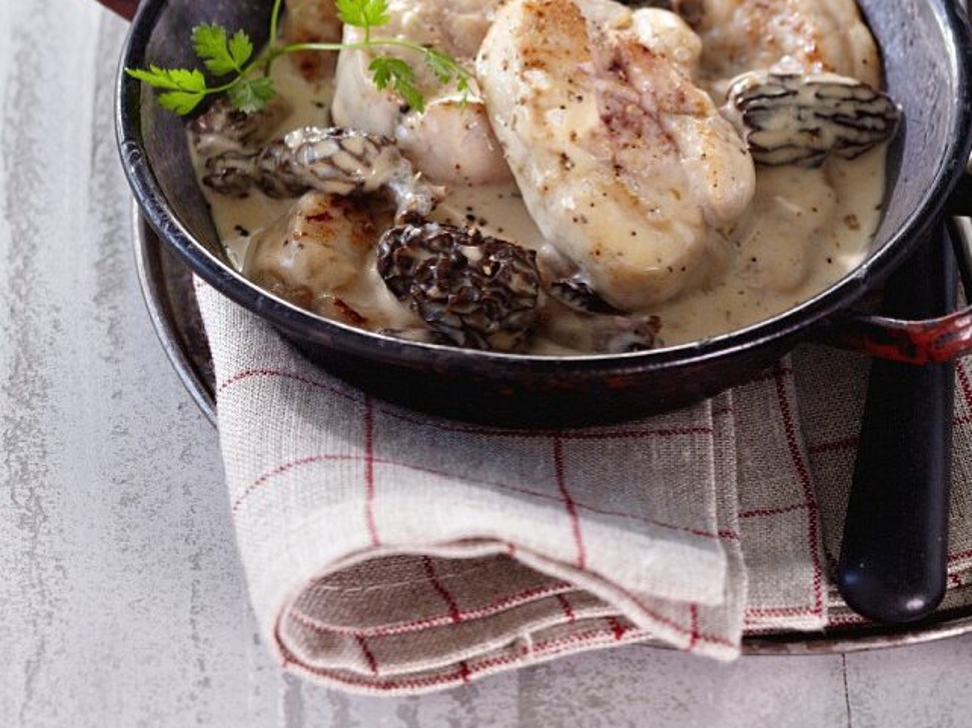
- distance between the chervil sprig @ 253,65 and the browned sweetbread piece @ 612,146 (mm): 78
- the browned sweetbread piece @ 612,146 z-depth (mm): 557
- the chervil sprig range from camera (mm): 594
